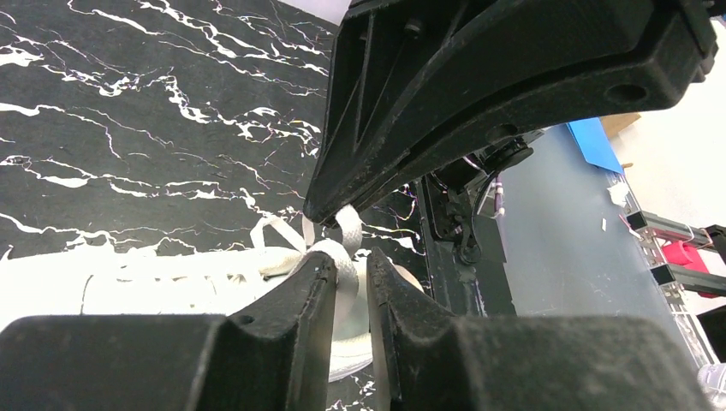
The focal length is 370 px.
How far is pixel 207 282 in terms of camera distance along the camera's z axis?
0.203 meters

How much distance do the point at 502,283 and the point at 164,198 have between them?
38.4 cm

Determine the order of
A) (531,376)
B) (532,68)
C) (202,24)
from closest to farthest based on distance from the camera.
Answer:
(531,376)
(532,68)
(202,24)

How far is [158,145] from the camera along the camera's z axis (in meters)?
0.332

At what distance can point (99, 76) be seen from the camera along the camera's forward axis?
13.29 inches

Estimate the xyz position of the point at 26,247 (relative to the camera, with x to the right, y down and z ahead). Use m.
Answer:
(-0.227, 0.027, 0.252)

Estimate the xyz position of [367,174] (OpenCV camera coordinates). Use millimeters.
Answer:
(4, -12, 125)

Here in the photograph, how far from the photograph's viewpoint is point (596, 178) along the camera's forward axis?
726 millimetres

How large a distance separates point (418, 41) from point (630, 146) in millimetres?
2549

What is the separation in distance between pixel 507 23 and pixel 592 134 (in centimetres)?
86.0

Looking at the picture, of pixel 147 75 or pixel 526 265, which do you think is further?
pixel 526 265

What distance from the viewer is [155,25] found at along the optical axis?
39.6 centimetres

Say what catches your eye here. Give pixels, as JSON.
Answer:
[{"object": "lace", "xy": [349, 229]}]

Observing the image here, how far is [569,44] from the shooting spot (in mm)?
77

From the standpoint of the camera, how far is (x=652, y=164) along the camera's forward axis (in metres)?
1.990

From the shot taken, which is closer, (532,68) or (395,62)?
(532,68)

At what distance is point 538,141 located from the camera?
26.71 inches

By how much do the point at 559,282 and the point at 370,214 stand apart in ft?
0.991
